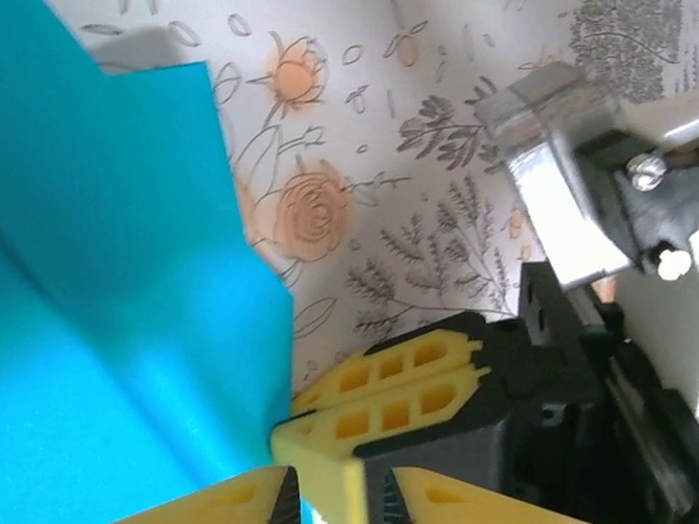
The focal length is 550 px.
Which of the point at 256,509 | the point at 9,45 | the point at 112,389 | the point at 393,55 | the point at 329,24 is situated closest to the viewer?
the point at 256,509

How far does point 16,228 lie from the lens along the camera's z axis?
10.5 cm

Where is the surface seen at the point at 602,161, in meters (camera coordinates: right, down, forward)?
(0.044, -0.017, 0.098)

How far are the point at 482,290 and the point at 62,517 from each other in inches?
6.87

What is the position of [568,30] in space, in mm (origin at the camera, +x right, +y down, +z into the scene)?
(99, -105, 257)

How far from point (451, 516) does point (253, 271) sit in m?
0.091

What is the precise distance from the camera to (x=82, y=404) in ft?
0.393

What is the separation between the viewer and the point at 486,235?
0.762ft

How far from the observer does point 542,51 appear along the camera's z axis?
0.798ft

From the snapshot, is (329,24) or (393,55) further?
(393,55)

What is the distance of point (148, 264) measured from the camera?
4.84 inches

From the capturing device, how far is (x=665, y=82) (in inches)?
14.10

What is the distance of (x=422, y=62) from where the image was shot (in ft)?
0.619

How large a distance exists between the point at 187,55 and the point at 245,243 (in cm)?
4.7

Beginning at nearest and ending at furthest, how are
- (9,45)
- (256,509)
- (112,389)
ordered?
(256,509) < (9,45) < (112,389)

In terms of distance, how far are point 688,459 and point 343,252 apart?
0.343ft

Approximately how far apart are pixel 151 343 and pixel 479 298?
0.495ft

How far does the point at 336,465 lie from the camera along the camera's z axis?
0.132 metres

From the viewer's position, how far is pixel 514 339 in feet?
0.490

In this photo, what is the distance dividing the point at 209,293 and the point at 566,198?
8.4 cm

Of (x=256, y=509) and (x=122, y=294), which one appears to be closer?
(x=256, y=509)

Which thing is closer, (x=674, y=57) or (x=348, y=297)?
(x=348, y=297)

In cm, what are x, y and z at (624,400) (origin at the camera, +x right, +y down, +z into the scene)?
(6.3, 3.2, 12.6)
